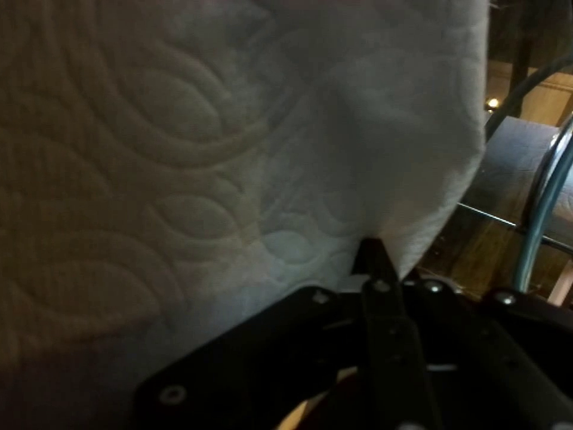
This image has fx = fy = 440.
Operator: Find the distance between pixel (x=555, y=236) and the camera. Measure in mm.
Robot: 359 millimeters
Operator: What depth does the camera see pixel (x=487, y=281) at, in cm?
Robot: 34.4 centimeters
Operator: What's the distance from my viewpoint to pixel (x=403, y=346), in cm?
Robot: 8.9 centimeters
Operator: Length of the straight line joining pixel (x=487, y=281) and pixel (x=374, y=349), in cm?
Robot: 29.3 centimeters
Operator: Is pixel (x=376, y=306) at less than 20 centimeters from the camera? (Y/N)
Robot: Y
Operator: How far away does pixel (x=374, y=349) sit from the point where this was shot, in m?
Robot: 0.089 meters
